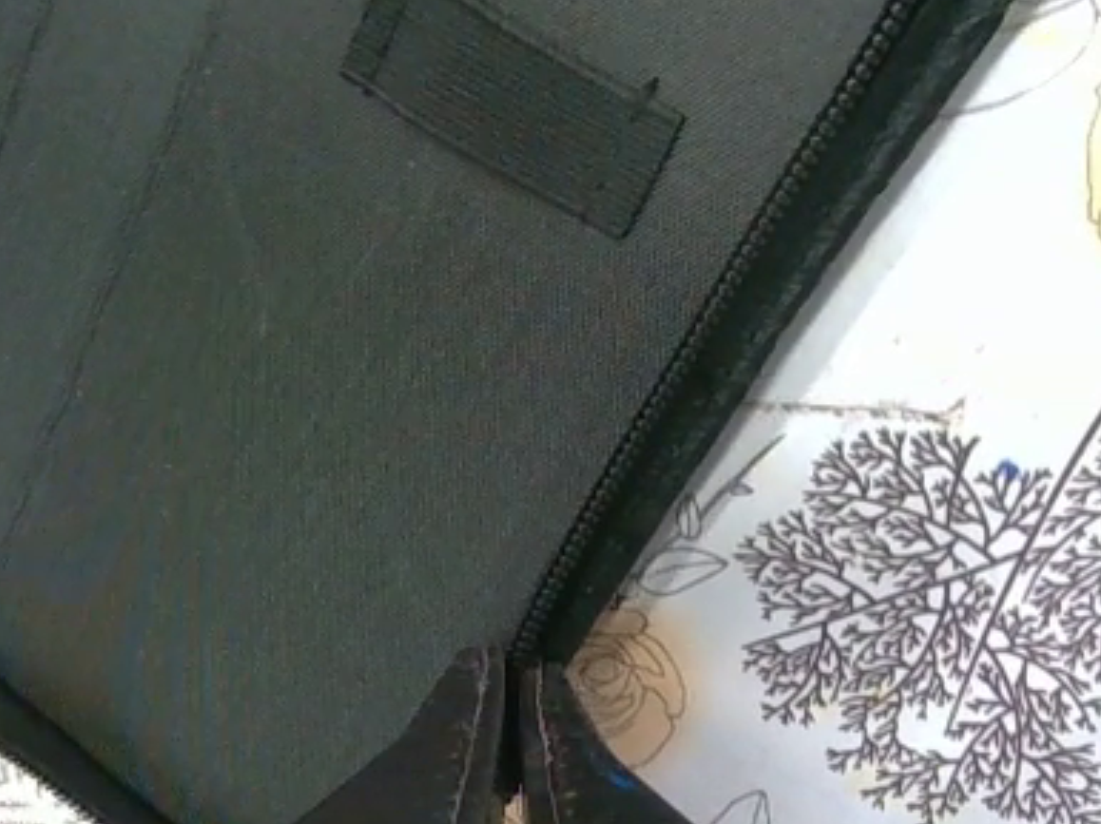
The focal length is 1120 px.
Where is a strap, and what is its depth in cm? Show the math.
Pixel: (577, 135)
Edges: (365, 8), (658, 175)
Size in pixels = sqrt((658 - 365)^2 + (175 - 8)^2) = 337 px
True size ≈ 4.3 cm
Distance = focal length * true size / size in pixels = 1120 * 4.3 / 337 = 14.3 cm
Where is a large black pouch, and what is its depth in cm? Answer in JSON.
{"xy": [215, 280], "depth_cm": 15.6}
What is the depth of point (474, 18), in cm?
13.7
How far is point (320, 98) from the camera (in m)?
0.14
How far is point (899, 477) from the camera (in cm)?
14.2
